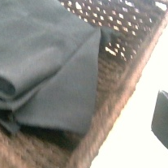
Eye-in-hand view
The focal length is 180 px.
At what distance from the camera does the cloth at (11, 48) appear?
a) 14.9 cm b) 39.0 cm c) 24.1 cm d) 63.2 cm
c
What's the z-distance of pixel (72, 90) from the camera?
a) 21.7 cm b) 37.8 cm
a
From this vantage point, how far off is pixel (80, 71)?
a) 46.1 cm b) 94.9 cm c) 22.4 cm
c
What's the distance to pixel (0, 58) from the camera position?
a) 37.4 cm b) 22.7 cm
b
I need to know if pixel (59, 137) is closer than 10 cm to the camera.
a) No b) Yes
a
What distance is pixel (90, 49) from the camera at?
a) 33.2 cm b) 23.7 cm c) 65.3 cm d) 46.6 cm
b
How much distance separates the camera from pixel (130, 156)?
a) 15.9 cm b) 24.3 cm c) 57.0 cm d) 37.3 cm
b
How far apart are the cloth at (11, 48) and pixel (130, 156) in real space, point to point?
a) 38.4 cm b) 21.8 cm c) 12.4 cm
b
